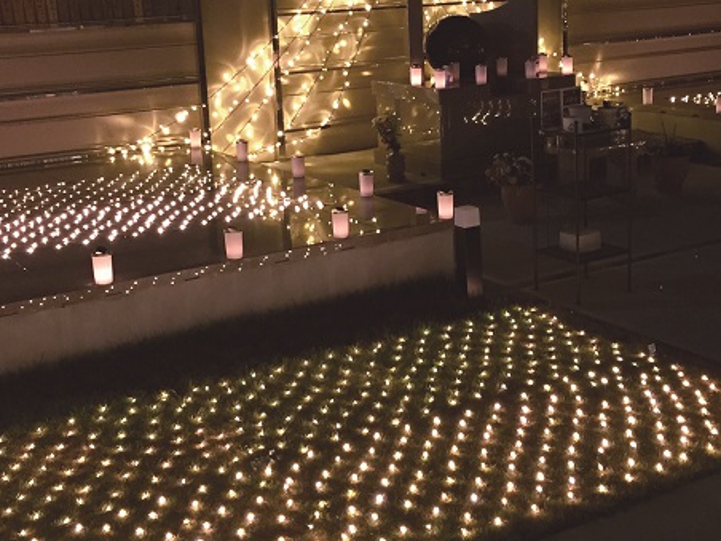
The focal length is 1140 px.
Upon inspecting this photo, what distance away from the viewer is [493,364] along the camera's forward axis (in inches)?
185

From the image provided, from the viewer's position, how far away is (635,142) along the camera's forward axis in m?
7.83

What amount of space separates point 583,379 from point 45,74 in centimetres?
514

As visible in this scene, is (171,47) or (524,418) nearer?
(524,418)

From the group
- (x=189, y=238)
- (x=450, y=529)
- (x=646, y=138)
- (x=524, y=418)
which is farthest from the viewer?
(x=646, y=138)

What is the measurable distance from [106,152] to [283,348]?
3920mm

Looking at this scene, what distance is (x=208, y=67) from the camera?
8.69 meters

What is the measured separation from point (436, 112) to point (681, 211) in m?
1.86

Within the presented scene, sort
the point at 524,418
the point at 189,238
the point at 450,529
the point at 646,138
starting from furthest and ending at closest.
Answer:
1. the point at 646,138
2. the point at 189,238
3. the point at 524,418
4. the point at 450,529

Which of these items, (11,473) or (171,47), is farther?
(171,47)

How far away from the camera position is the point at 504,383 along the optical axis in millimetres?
4504

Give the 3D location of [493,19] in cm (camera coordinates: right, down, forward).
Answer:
(103, -194, 865)

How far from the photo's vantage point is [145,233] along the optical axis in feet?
19.7

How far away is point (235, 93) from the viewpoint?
8840mm

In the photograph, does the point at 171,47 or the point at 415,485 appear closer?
the point at 415,485

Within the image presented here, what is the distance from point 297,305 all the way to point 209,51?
12.8 feet

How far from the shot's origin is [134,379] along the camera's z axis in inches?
184

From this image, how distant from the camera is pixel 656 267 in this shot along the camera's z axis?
19.6 ft

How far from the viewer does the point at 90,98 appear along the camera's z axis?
27.2ft

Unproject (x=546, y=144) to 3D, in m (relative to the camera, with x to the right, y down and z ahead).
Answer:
(1.27, -0.86, 7.70)

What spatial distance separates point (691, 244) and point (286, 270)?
2.48 metres

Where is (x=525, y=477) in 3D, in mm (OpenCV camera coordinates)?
(537, 671, 3708)

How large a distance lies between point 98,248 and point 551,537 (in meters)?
3.11
